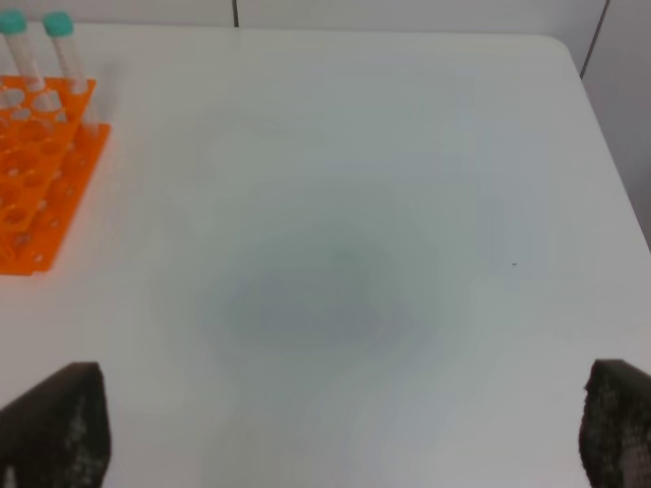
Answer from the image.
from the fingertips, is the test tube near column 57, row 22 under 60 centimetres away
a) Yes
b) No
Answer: a
